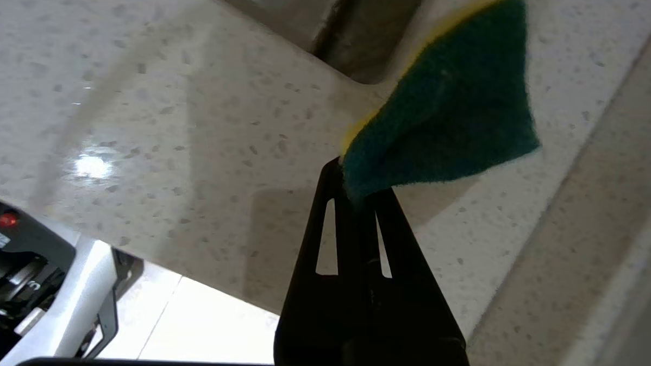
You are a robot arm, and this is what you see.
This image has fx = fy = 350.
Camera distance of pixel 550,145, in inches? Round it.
7in
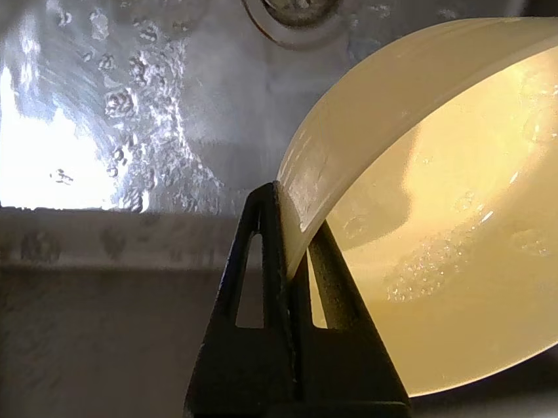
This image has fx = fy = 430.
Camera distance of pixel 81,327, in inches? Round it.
11in
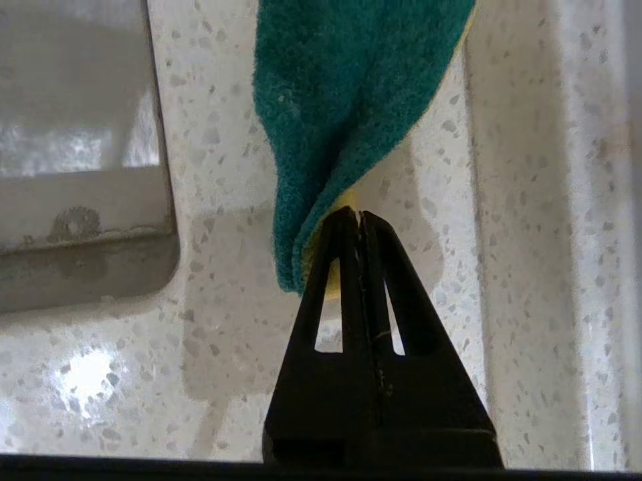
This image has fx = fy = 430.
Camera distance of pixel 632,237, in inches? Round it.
5in
